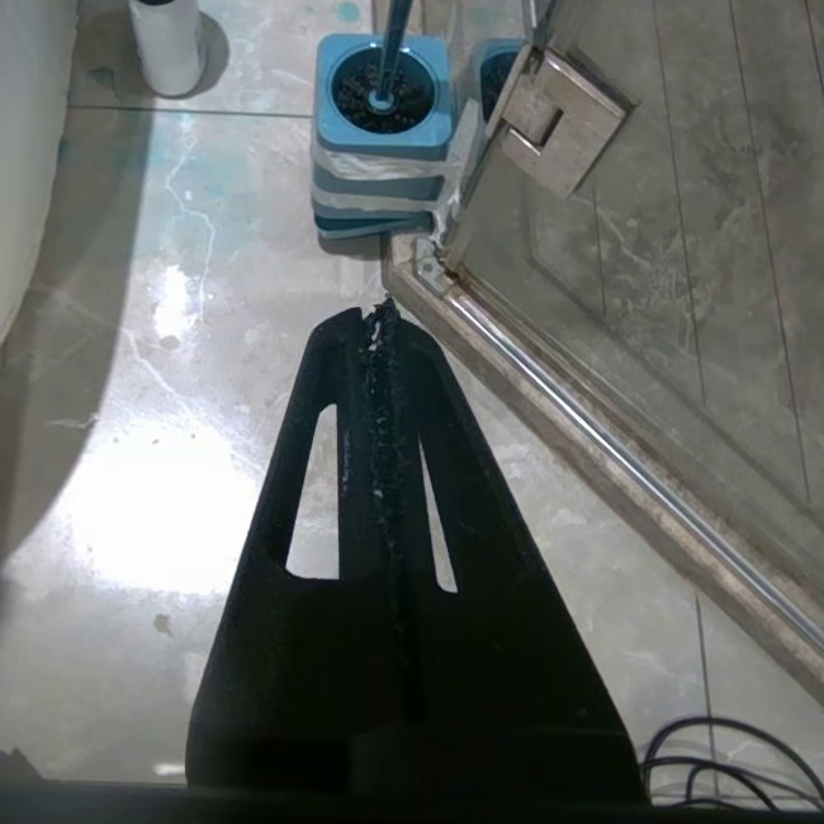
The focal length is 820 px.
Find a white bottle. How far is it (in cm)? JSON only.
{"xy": [160, 8], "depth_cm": 66.9}
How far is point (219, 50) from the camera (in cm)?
79.8
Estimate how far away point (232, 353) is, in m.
0.701
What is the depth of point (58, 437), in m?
0.680
